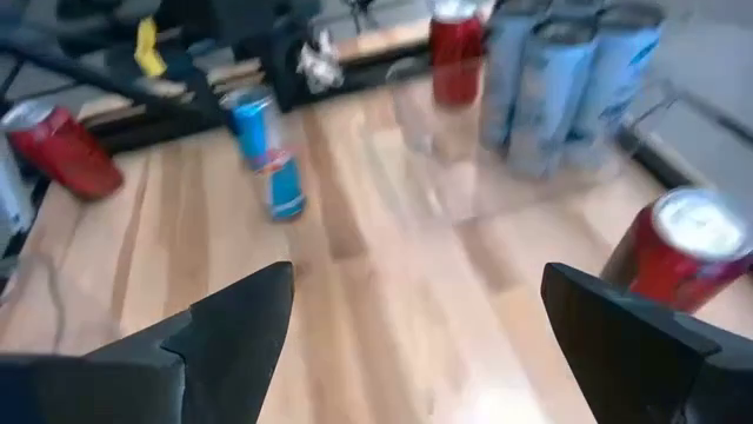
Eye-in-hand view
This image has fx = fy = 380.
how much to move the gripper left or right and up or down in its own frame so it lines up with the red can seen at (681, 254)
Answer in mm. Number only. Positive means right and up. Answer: [+171, -49]
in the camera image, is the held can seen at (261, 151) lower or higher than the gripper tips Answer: higher
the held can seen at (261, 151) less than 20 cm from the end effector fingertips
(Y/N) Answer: N
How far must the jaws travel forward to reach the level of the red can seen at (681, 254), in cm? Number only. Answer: 11.1
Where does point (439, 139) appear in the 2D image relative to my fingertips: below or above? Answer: above
